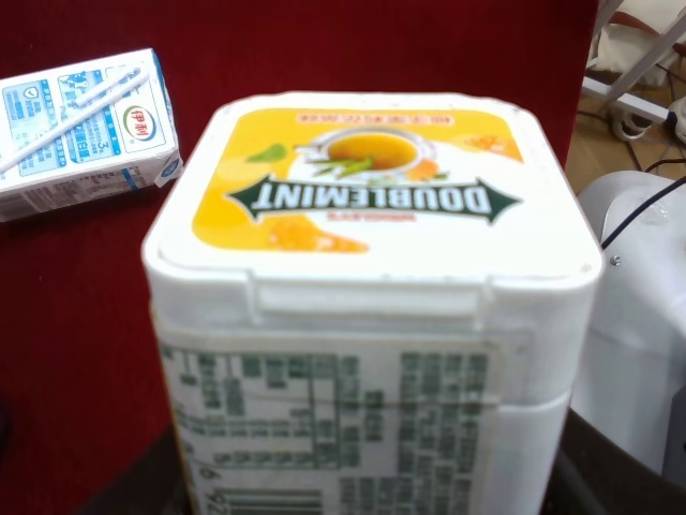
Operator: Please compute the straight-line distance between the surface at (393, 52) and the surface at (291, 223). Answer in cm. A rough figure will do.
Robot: Close to 38cm.
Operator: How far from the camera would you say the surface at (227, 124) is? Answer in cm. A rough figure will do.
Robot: Its depth is about 9cm.
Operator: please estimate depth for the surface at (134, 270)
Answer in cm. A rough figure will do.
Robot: Depth: 37cm.
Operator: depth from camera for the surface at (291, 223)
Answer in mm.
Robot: Around 69mm.
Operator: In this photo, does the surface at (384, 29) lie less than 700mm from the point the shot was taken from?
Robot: yes
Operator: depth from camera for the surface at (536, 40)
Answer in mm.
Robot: Around 437mm.
